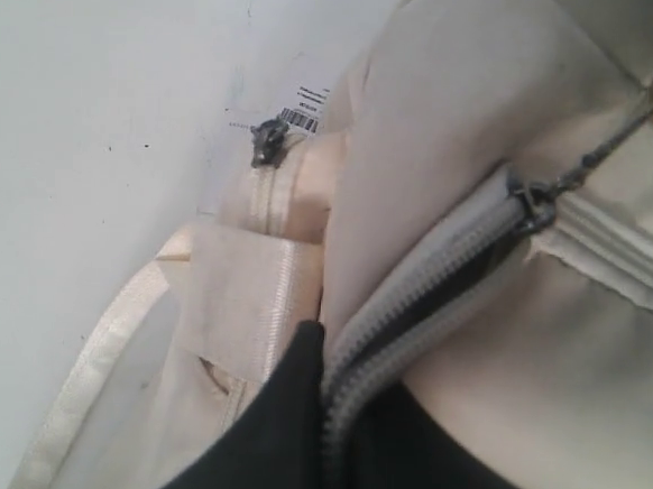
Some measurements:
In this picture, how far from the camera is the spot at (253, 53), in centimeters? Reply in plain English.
The estimated depth of the spot at (253, 53) from the camera is 35.6 centimeters.
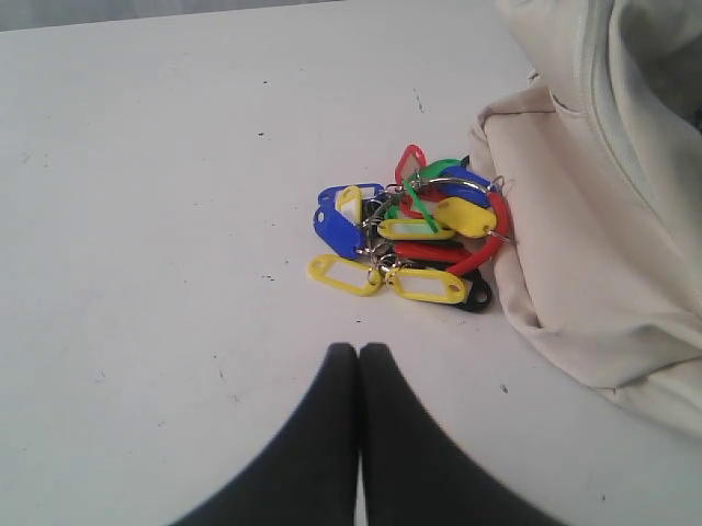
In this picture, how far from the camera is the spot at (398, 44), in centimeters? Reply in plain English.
The estimated depth of the spot at (398, 44) from the camera is 55.8 centimeters.
